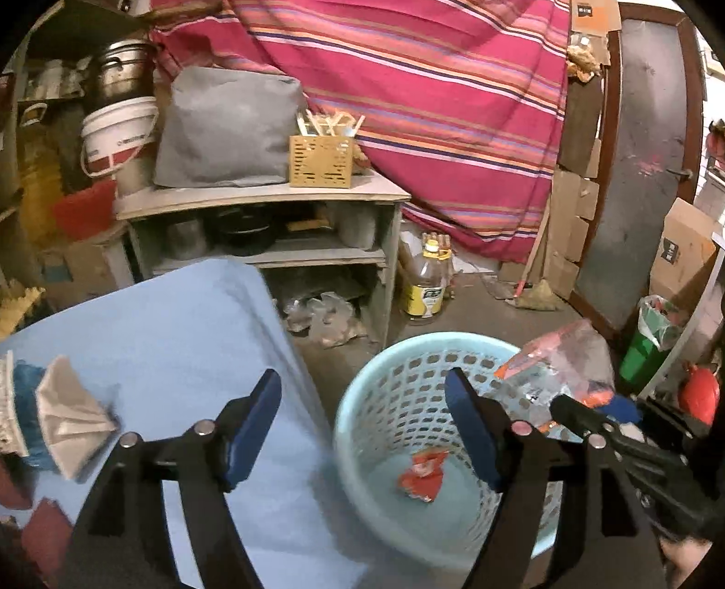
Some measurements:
Estimate depth: the blue cloth @ [176, 325].
[A] 8 cm
[B] 19 cm
[C] 12 cm
[D] 30 cm
[D] 30 cm

Estimate depth: point [169, 258].
[A] 72 cm
[B] 111 cm
[C] 170 cm
[A] 72 cm

Estimate depth: point [524, 180].
[A] 217 cm
[B] 110 cm
[B] 110 cm

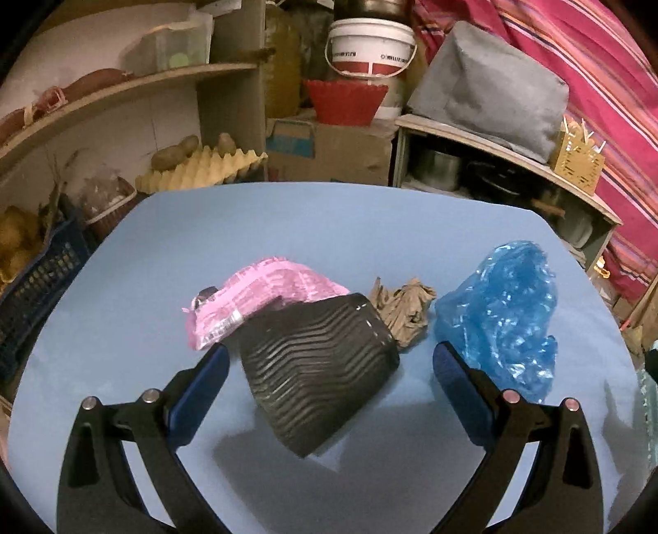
Estimate depth: point [161, 109].
[A] 485 cm
[B] 226 cm
[C] 105 cm
[D] 49 cm
[D] 49 cm

Estimate depth: the ribbed black plastic cup @ [318, 372].
[A] 1 cm
[B] 11 cm
[C] 6 cm
[D] 3 cm
[B] 11 cm

Estimate depth: point [413, 369].
[A] 15 cm
[B] 26 cm
[A] 15 cm

